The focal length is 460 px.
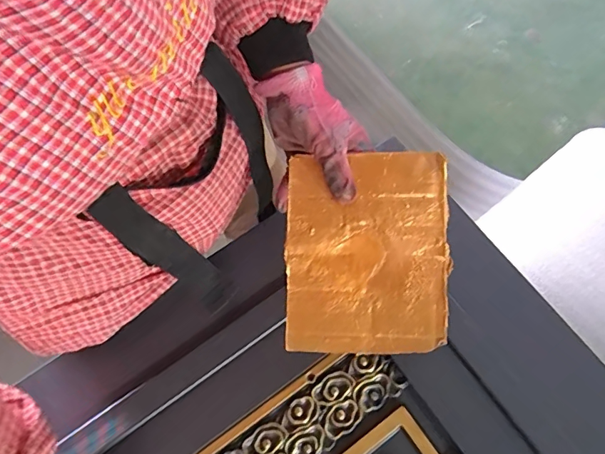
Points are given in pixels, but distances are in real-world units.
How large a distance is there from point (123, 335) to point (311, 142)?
346mm

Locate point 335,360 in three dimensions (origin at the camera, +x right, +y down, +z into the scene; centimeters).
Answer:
(3.8, 15.0, 51.0)

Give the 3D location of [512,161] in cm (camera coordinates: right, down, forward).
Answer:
(68.4, -21.2, 143.9)

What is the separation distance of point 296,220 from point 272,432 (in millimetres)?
240

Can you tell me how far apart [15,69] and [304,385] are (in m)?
0.40

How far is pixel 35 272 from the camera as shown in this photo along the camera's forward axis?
39.3cm

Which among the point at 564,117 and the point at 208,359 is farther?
the point at 564,117

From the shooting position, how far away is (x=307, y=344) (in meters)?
0.40

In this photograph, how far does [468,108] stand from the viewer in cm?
153.1

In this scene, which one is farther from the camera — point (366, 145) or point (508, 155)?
point (508, 155)

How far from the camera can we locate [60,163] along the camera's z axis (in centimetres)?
25.1

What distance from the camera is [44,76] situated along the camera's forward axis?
9.09 inches

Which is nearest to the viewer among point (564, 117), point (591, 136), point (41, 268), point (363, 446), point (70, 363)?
point (41, 268)

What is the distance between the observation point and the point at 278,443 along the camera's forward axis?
19.13 inches

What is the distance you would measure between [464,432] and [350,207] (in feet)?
0.89

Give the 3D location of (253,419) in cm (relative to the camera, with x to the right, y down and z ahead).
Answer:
(-5.2, 20.7, 49.8)

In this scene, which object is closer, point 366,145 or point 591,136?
point 366,145

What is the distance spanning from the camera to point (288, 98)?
379 mm

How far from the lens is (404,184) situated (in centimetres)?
39.3

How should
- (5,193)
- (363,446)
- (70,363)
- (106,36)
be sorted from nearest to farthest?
(106,36)
(5,193)
(363,446)
(70,363)

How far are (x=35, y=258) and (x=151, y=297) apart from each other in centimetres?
12.8

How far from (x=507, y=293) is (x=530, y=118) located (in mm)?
1125

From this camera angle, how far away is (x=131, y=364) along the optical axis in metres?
0.55
